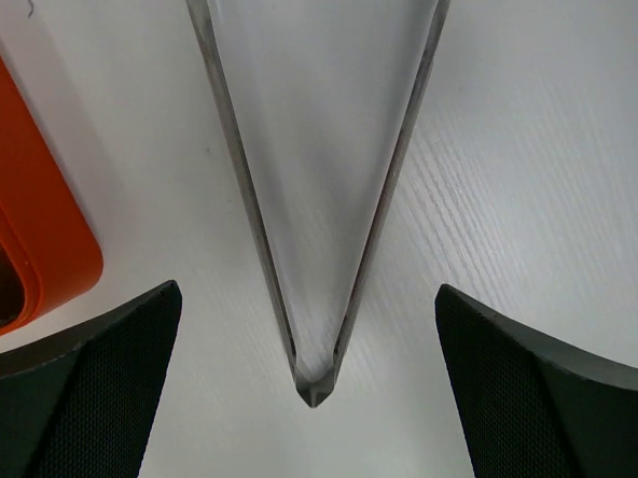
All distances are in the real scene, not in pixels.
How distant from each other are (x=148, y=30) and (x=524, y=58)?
199 mm

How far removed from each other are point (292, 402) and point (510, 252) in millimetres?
156

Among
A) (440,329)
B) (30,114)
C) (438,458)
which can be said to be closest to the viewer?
(440,329)

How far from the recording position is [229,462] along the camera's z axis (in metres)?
0.268

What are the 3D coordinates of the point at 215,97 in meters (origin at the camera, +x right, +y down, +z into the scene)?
(-0.056, -0.077, 0.228)

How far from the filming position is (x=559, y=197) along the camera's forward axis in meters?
0.231

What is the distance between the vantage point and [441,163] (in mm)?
230

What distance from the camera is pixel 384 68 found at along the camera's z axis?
0.222m

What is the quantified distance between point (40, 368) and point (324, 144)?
18.1cm

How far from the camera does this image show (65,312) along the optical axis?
0.831 feet

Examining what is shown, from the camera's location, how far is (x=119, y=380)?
10.2cm

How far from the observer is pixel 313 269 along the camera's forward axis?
0.243m

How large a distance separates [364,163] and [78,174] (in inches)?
6.40

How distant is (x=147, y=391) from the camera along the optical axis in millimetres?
119

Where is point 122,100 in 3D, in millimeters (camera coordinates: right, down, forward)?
(-108, -76, 229)

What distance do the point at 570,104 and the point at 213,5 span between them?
0.639 ft

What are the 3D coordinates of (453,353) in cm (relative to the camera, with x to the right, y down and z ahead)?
(4.2, 3.6, 13.2)

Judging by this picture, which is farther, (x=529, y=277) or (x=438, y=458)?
(x=438, y=458)

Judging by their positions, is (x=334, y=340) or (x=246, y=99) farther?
(x=334, y=340)

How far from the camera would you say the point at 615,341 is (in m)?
0.244

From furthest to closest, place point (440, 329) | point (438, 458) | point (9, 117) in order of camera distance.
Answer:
point (438, 458), point (9, 117), point (440, 329)

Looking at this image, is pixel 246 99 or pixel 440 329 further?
pixel 246 99

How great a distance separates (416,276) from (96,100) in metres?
0.204
